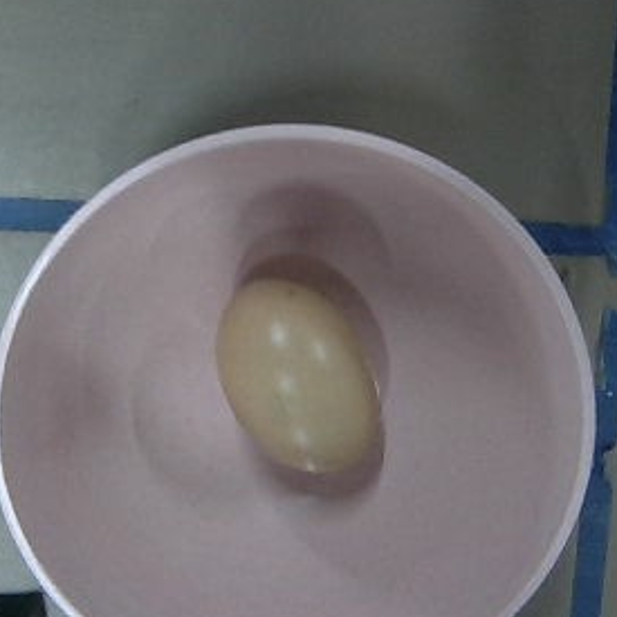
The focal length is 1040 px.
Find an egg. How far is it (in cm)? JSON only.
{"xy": [295, 371], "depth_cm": 27.9}
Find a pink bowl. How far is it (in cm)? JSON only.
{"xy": [250, 584], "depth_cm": 30.0}
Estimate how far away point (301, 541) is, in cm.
31.4
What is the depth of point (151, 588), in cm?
28.4
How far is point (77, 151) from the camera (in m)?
0.310
